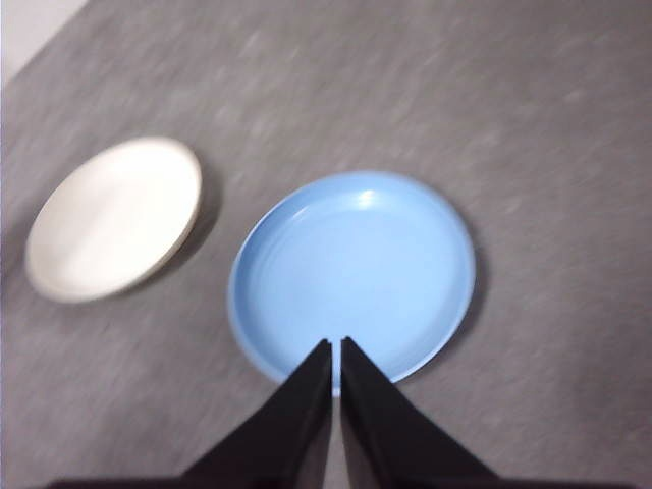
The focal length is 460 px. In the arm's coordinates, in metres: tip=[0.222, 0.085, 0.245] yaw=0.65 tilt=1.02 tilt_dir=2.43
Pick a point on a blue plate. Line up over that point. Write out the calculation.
Blue plate: at (361, 257)
Where the gripper would land: (442, 482)
Gap right in the picture ≈ -0.045 m
Gap up in the picture ≈ 0.172 m
Picture right, in the arm's axes = (cos(yaw), sin(yaw)) = (cos(0.65), sin(0.65)) = (0.796, 0.605)
Picture up, in the arm's axes = (-sin(yaw), cos(yaw)) = (-0.605, 0.796)
Move = gap right × picture right + gap up × picture up = -0.045 × (0.796, 0.605) + 0.172 × (-0.605, 0.796) = (-0.140, 0.110) m
New position = tip + move = (0.222, 0.085) + (-0.140, 0.110) = (0.082, 0.195) m
Distance to move = √((-0.140)² + 0.110²) = 0.178 m
Lined up before moving (within 0.02 m)? 0.178 ≥ 0.02, so no
